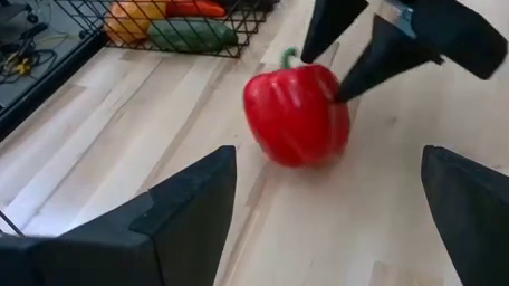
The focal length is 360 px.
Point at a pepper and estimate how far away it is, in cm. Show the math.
Position in the image: (298, 121)
Opposite edges: (279, 70), (319, 164)
Apparent size = √((319 − 279)² + (164 − 70)²) = 102 px
Physical size ≈ 8.1 cm
Distance = focal length × physical size / apparent size = 360 × 8.1 / 102 = 28.6 cm
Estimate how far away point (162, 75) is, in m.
0.453
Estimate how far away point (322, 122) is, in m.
0.272
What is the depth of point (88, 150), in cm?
38.4
